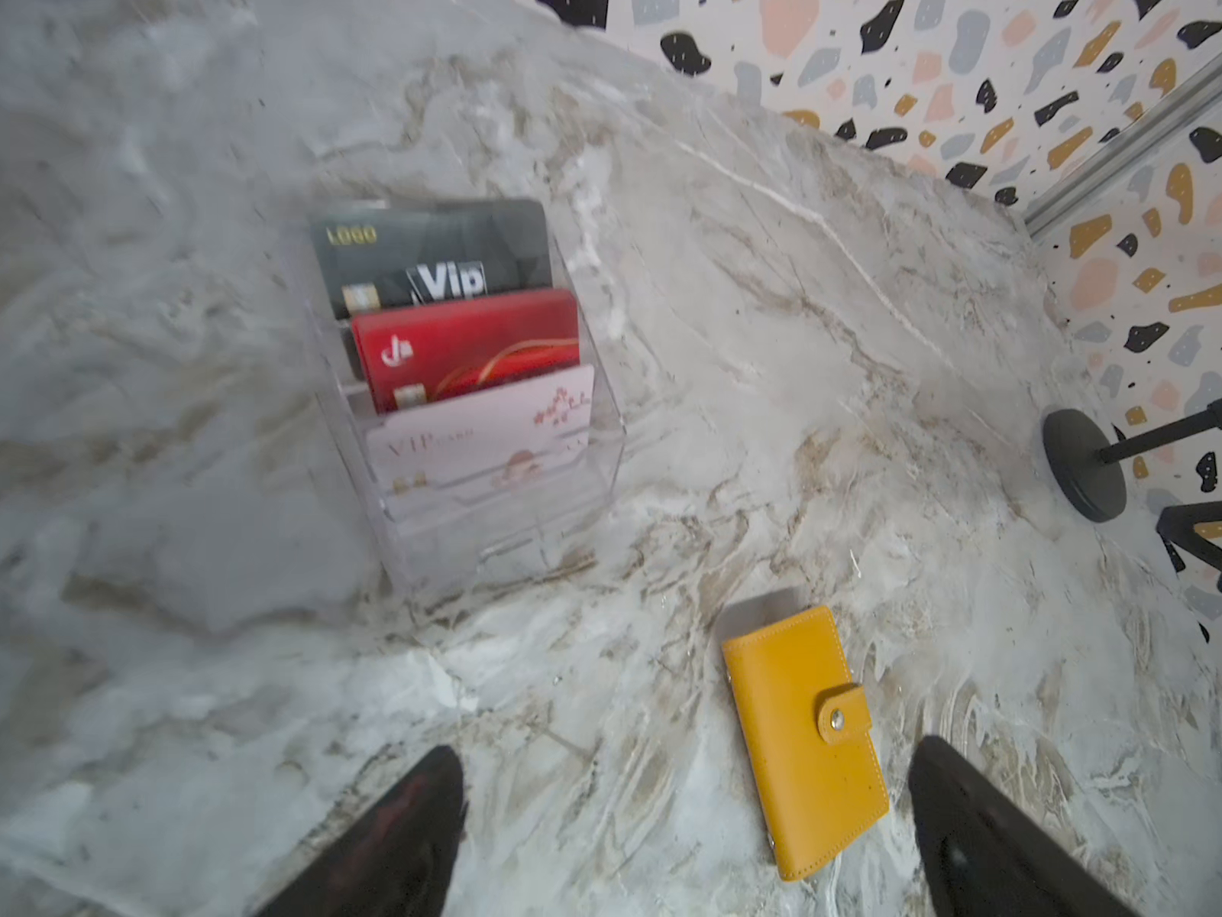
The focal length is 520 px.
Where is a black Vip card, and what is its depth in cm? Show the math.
Location: (467, 250)
Edge pixels: (320, 267), (546, 231)
Apparent span = √((546 - 320)² + (267 - 231)²) = 229 px
True span ≈ 8.6 cm
Depth = focal length · true span / apparent span = 520 · 8.6 / 229 = 19.5 cm
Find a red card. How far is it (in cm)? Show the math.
Location: (442, 351)
Edge pixels: (363, 366), (576, 315)
Apparent span = √((576 - 363)² + (366 - 315)²) = 219 px
True span ≈ 8.5 cm
Depth = focal length · true span / apparent span = 520 · 8.5 / 219 = 20.2 cm
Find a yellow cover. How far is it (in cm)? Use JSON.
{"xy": [798, 698], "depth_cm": 26.2}
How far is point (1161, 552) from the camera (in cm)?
56.8
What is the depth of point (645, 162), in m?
0.37
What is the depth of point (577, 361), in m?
0.24
